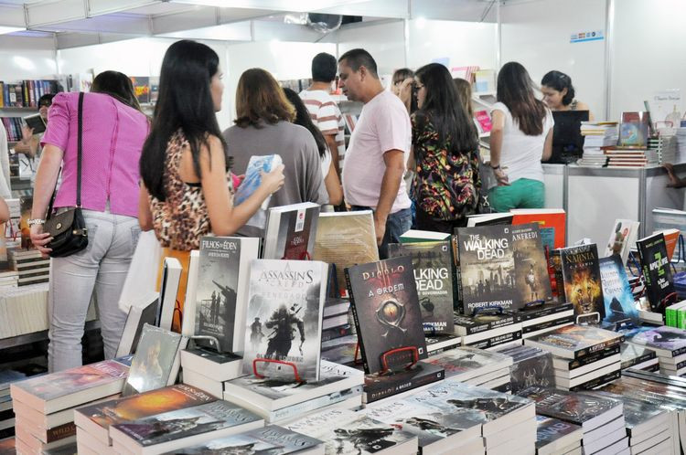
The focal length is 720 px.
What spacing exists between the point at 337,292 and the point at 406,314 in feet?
1.57

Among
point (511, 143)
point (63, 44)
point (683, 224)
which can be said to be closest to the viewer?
point (683, 224)

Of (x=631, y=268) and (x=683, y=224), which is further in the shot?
(x=683, y=224)

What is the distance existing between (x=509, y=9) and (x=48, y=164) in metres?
5.90

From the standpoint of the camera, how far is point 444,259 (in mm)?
1843

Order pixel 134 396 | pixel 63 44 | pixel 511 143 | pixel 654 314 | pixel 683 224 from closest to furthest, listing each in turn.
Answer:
pixel 134 396 → pixel 654 314 → pixel 683 224 → pixel 511 143 → pixel 63 44

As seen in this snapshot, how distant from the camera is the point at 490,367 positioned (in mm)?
1674

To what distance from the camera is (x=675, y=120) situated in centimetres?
498

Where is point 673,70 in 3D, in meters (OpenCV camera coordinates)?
(2.87, -1.36, 6.27)

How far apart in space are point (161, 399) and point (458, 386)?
0.62m

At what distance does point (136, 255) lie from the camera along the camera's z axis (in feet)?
7.16

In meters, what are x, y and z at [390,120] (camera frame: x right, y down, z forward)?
(0.22, -0.50, 3.35)

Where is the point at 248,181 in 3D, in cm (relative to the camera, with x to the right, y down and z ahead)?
(-29, -14, 220)

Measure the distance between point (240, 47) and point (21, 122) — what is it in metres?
2.50

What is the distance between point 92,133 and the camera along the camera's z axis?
8.85 ft

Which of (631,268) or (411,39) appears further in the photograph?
(411,39)

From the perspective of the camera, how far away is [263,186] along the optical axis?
2139 mm

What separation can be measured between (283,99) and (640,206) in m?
2.93

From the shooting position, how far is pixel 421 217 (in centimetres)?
384

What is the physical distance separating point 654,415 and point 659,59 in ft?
17.8

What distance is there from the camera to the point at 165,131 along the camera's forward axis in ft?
7.02

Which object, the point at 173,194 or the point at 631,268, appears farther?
the point at 631,268

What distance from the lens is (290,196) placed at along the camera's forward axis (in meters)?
2.91
